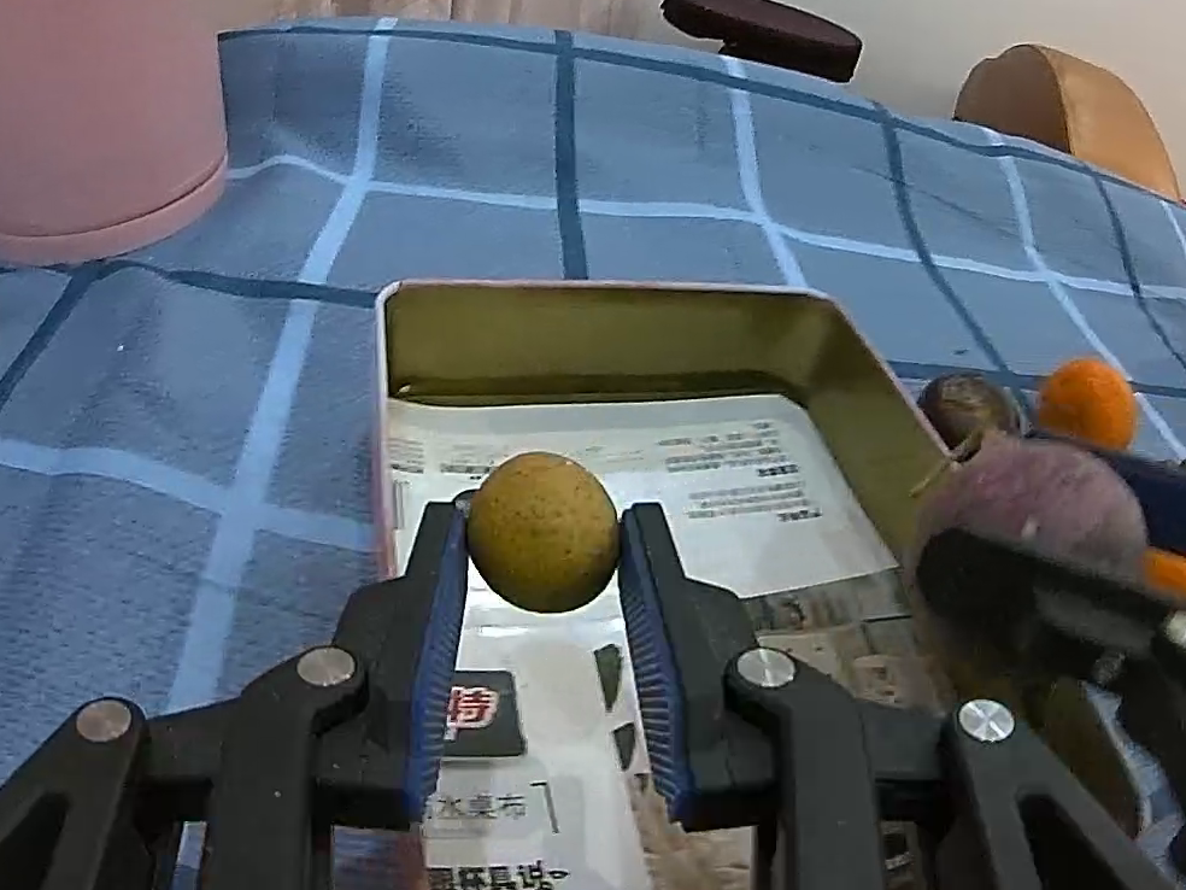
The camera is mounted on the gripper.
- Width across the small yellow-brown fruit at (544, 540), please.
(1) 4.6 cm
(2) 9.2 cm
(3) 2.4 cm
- 3
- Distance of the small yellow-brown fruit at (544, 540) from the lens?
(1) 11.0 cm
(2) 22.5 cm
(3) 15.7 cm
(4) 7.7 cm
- 1
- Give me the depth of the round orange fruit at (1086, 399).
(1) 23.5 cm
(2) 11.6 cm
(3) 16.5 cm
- 1
